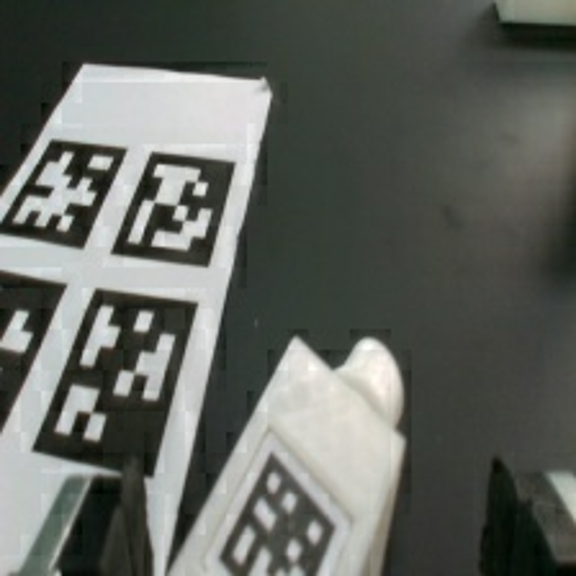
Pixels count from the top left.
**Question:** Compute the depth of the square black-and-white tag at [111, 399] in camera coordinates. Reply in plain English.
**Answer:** Roughly 0.156 m from the viewpoint.

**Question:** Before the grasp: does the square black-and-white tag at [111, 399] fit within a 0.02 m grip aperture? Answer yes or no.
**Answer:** No

